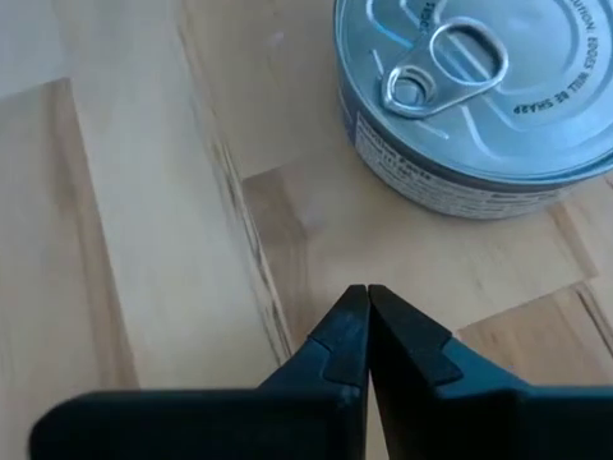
Tell me the distance from the viewpoint to point x=316, y=72. Use a full sentence. Answer: Looking through the camera, point x=316, y=72 is about 5.3 inches away.
Estimate the distance that separates point x=279, y=268 and point x=72, y=65. Use a full sentence. Answer: The actual distance between point x=279, y=268 and point x=72, y=65 is close to 4.0 inches.
From the camera, how far is point x=506, y=308? Use a full sentence. Answer: From the lens, point x=506, y=308 is about 4.4 inches away.
What is the distance between the camera and point x=279, y=268? Use a full sentence. Answer: Point x=279, y=268 sits 4.7 inches from the camera.
Identify the one closer to the camera: point x=72, y=65 or point x=429, y=97. Use a full sentence. Answer: In the depth comparison of point x=72, y=65 and point x=429, y=97, the closer one is point x=429, y=97.
